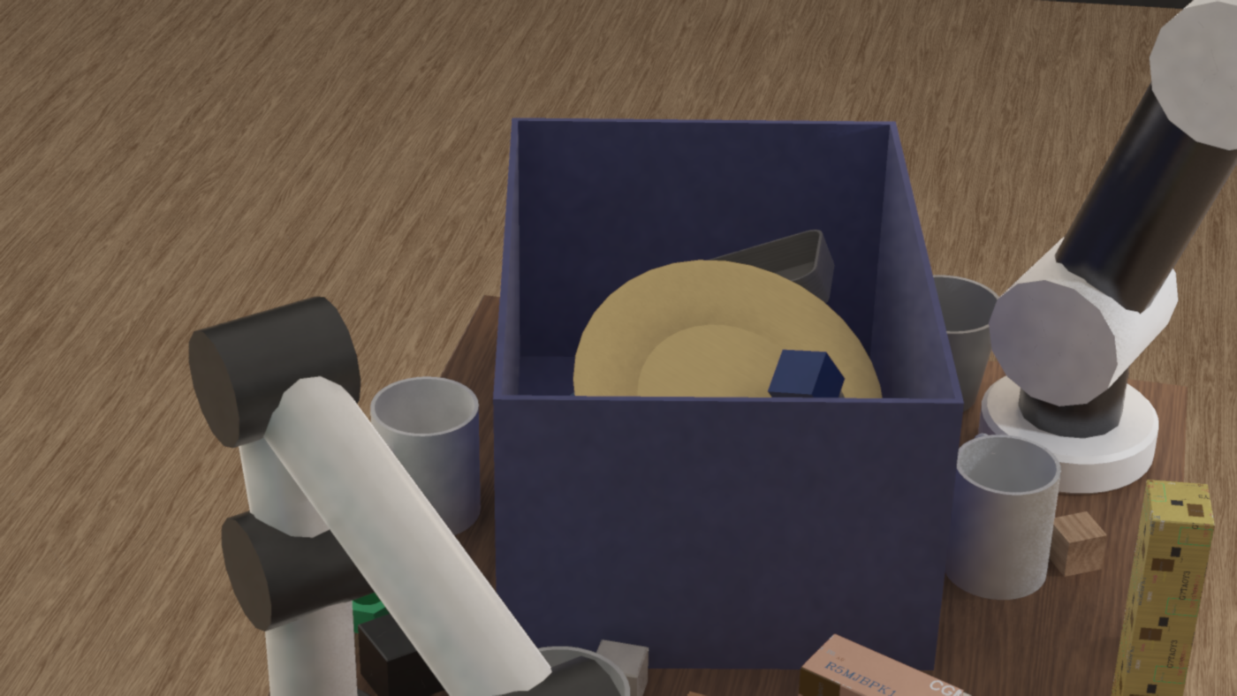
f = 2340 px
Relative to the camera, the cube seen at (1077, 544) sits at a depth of 1.7 m.
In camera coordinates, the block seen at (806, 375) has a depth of 1.6 m.
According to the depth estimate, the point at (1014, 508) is 1.6 m from the camera.
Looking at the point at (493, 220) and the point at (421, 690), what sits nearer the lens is the point at (421, 690).
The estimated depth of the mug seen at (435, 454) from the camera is 1.7 m.
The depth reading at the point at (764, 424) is 1.5 m.
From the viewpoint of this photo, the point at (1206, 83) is 1.6 m away.
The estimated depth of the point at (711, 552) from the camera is 1.6 m.
